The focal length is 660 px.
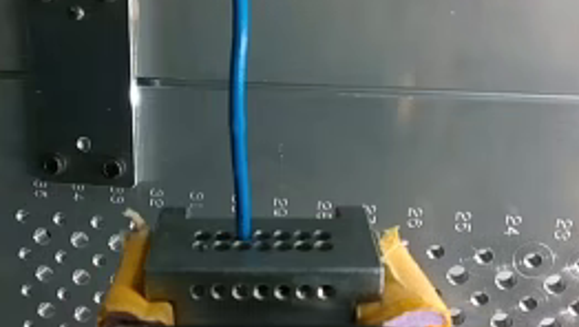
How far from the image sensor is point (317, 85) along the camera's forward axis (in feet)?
0.946

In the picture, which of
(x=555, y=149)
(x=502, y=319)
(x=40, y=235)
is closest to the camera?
(x=555, y=149)

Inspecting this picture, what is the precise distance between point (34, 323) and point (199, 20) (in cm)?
18.0

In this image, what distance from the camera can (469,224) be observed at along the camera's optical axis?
293mm

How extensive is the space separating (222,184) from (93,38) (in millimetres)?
87

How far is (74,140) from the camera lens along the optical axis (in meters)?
0.307

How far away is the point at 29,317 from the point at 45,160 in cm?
8.9

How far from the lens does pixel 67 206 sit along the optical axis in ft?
1.052

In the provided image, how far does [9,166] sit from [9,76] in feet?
0.147

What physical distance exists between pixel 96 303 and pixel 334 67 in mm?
168

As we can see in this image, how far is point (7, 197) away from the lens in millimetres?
324

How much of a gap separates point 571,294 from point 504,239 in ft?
0.120

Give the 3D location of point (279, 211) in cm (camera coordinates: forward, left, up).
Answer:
(30.5, 0.5, -2.2)

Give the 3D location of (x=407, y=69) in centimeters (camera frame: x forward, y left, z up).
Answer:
(28.1, -4.9, 3.9)

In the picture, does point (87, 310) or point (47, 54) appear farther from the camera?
point (87, 310)

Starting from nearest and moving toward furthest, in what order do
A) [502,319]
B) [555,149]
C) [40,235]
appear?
[555,149], [502,319], [40,235]

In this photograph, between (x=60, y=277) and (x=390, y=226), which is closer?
(x=390, y=226)

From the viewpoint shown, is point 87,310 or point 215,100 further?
point 87,310

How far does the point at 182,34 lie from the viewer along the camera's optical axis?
11.48 inches

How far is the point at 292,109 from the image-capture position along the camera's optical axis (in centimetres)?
29.2

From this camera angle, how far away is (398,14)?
0.906 feet

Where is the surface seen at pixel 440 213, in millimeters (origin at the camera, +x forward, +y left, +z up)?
(294, -66, -22)

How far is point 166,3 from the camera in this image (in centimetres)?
28.9
